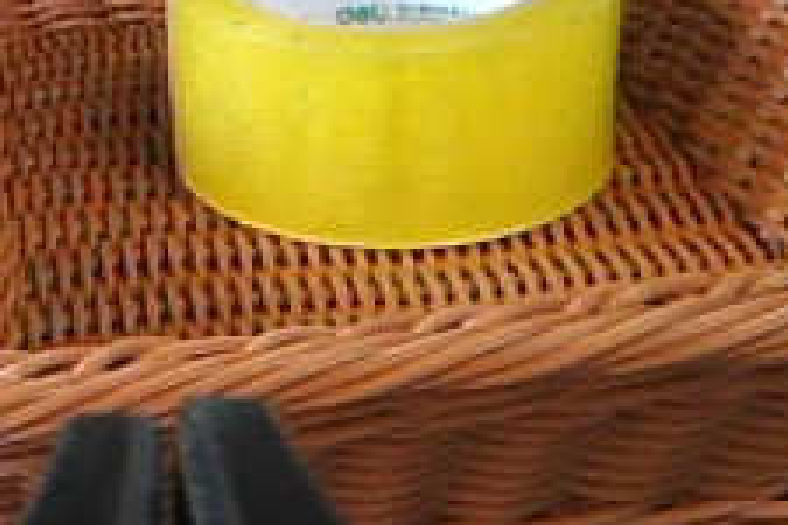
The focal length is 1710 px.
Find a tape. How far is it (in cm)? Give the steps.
Location: (394, 75)
Edges: (169, 77), (614, 77)
Span in pixels = 614 - 169 = 445 px
Real span: about 10.4 cm
Distance from the camera = focal length * real span / span in pixels = 1710 * 10.4 / 445 = 40.0 cm
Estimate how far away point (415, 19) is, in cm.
46.1
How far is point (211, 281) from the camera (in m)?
0.379
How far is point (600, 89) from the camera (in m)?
0.395
